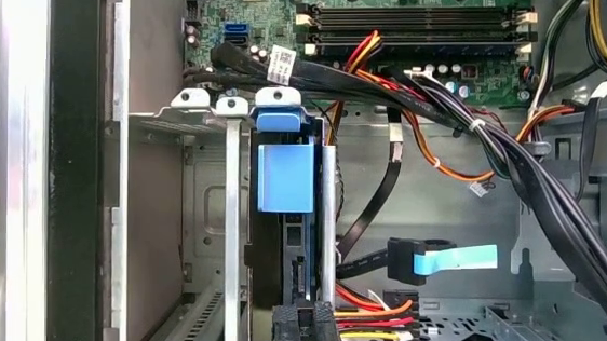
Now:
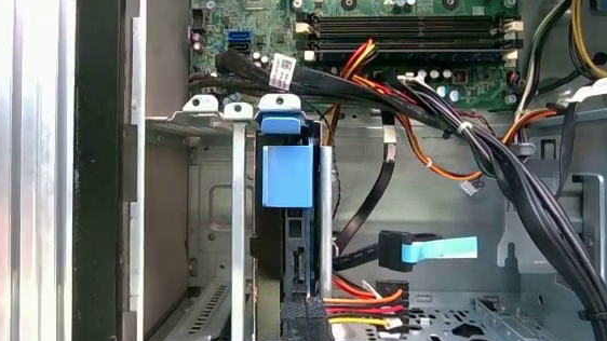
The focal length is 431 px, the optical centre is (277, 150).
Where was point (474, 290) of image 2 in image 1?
[484, 297]
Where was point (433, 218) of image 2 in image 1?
[441, 221]
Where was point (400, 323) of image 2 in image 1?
[410, 336]
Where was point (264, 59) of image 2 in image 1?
[262, 53]
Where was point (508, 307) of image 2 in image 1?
[520, 315]
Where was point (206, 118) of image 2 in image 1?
[199, 114]
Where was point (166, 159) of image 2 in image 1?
[158, 158]
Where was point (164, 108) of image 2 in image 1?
[153, 104]
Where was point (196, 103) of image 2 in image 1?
[185, 97]
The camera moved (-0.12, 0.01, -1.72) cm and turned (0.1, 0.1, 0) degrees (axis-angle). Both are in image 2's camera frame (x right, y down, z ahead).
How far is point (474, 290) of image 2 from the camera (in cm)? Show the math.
Same point in image 1: (484, 297)
Lens distortion: small
Corrected for the turn = (484, 297) rotated by (-0.1, -0.1, 0) degrees = (483, 298)
Shift in x = 483 - 474 = 9 px, too small to triangulate
Depth: about 32.8 cm
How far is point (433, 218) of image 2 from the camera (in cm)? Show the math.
Same point in image 1: (441, 221)
Lens distortion: small
Corrected for the turn = (441, 221) rotated by (-0.1, -0.1, 0) degrees = (440, 222)
Shift in x = 440 - 433 = 7 px, too small to triangulate
Depth: about 33.2 cm
